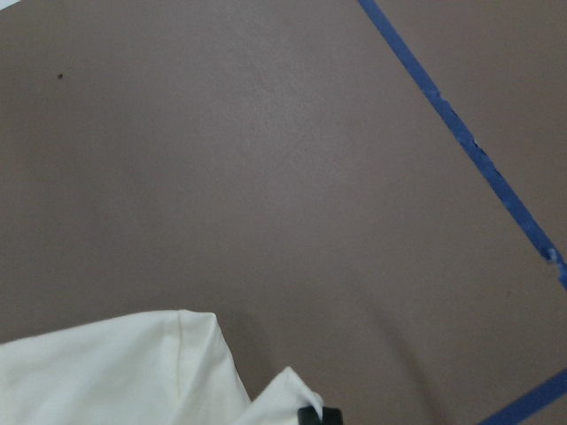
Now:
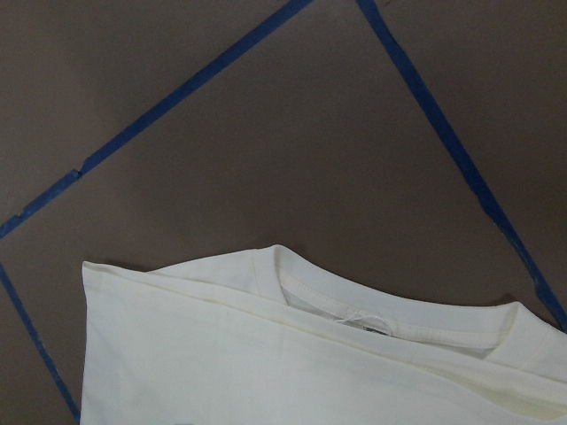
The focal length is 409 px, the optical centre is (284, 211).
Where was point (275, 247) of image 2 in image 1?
out of view
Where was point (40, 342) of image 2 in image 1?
out of view
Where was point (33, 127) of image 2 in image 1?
out of view
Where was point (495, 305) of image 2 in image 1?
out of view
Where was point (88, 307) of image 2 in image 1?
out of view
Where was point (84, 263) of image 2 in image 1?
out of view
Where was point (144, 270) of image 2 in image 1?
out of view
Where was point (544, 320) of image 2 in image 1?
out of view
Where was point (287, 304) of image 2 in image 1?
out of view
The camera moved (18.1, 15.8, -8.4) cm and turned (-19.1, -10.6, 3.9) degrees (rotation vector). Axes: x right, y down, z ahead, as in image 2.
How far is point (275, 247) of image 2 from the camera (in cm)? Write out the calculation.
In image 1: out of view, so can't triangulate
Depth by eye ≈ 30.8 cm
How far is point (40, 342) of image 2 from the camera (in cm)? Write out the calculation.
In image 1: out of view, so can't triangulate
Depth by eye ≈ 37.4 cm
